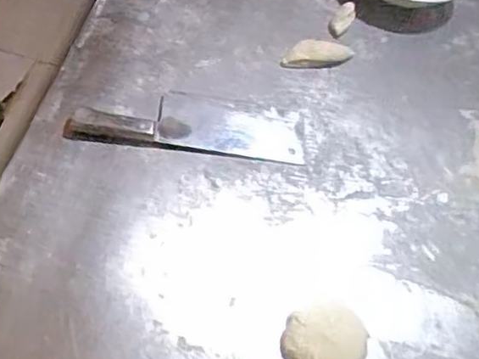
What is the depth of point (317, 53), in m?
0.77
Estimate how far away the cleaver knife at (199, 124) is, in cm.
70.5
